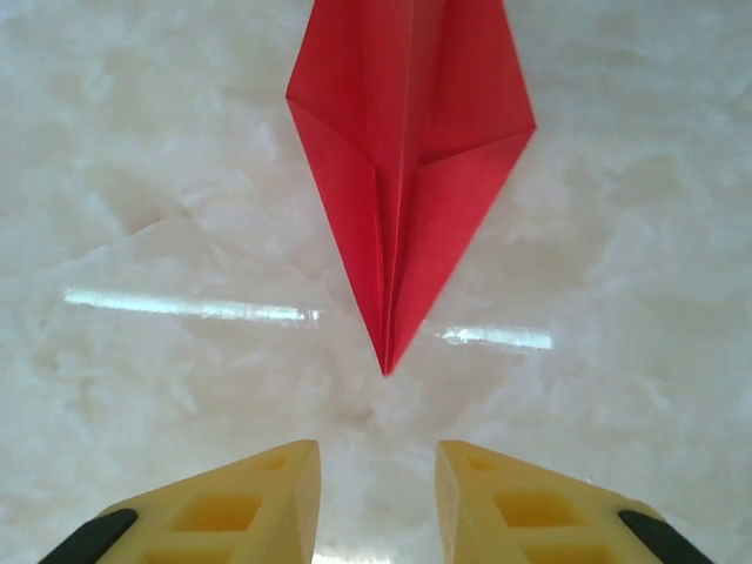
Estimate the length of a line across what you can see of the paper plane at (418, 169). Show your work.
Actual span ≈ 10.2 cm
Endpoints: (321, 196), (529, 139)
Span in the image = √((529 - 321)² + (196 - 139)²) = 216 px
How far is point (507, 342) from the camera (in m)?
0.223
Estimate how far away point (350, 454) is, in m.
0.224
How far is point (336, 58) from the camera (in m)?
0.190
